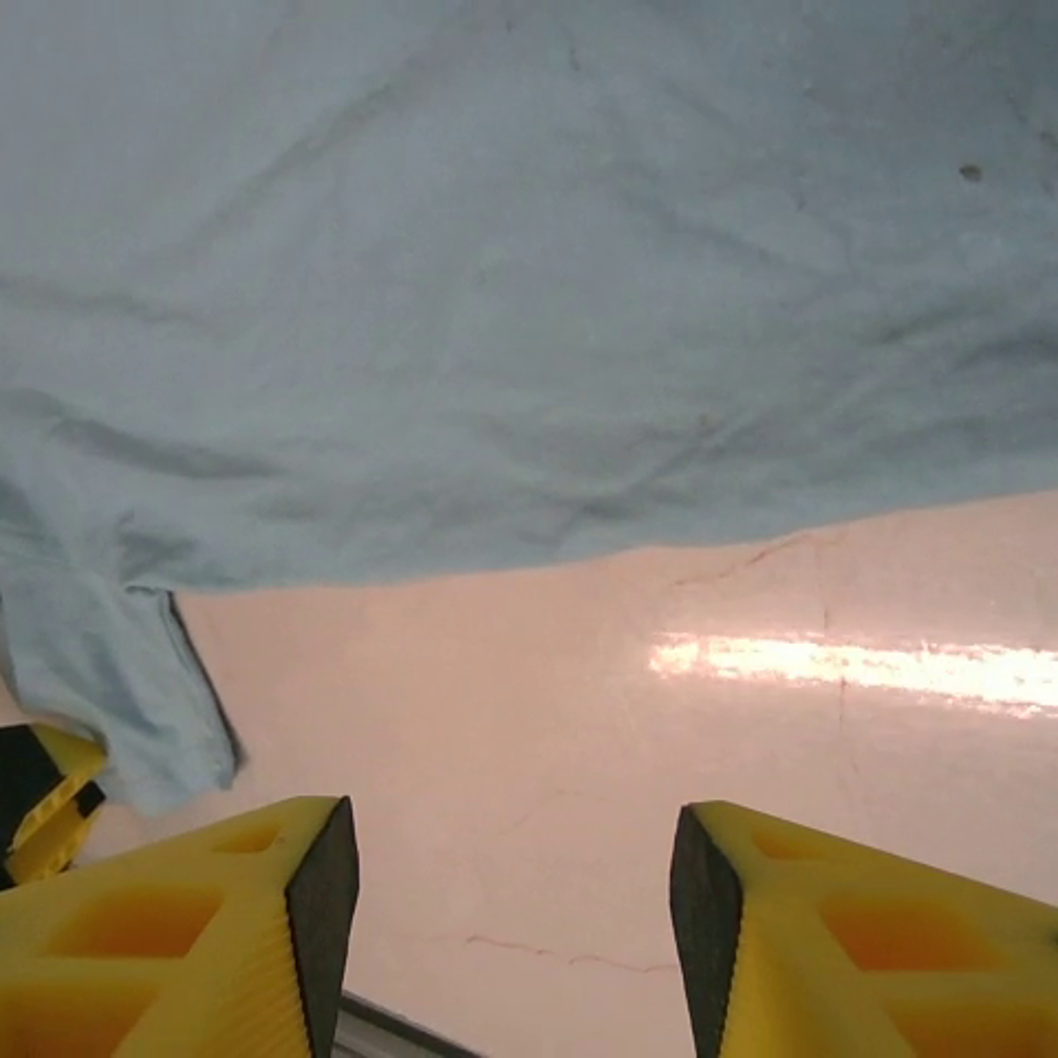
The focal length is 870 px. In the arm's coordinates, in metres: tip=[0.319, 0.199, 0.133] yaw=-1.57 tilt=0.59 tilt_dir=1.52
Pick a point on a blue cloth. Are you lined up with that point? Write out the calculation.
Blue cloth: pixel (214, 296)
Spot straight below the gripper: (830, 491)
Offset right in the image ≈ -0.195 m
Offset up in the image ≈ 0.021 m
Image right, in the arm's axes = (cos(yaw), sin(yaw)) = (cos(-1.57), sin(-1.57)) = (0.001, -1.000)
Image up, in the arm's axes = (-sin(yaw), cos(yaw)) = (1.000, 0.001)
Move = offset right × image right + offset up × image up = -0.195 × (0.001, -1.000) + 0.021 × (1.000, 0.001) = (0.021, 0.195) m
New position = tip + move = (0.319, 0.199) + (0.021, 0.195) = (0.340, 0.394) m
Length of the move = √(0.021² + 0.195²) = 0.196 m
Lined up (within 0.02 m)? 0.196 ≥ 0.02, so no
